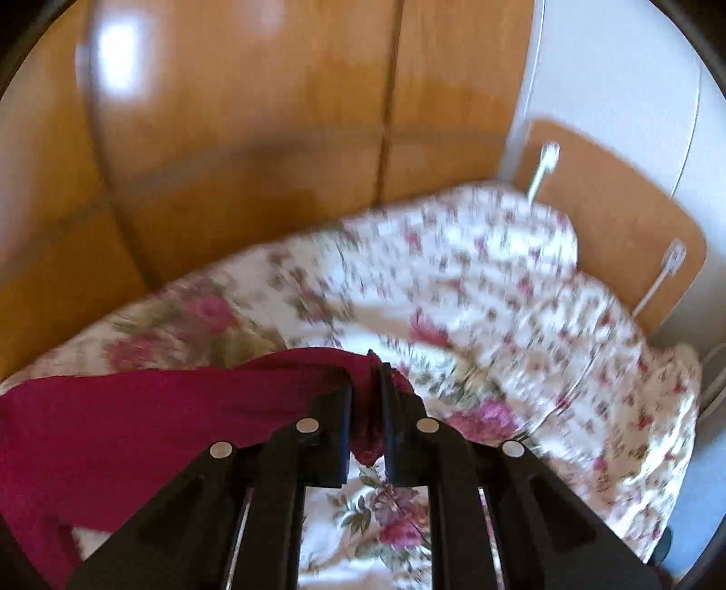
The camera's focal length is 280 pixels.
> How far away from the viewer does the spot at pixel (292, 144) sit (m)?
0.308 m
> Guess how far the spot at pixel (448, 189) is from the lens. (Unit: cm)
51.8 cm
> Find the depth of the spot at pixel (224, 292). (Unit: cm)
28.9 cm
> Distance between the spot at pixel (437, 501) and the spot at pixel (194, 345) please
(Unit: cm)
27.1 cm
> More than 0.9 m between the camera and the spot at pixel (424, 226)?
No
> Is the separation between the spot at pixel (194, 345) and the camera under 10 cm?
No
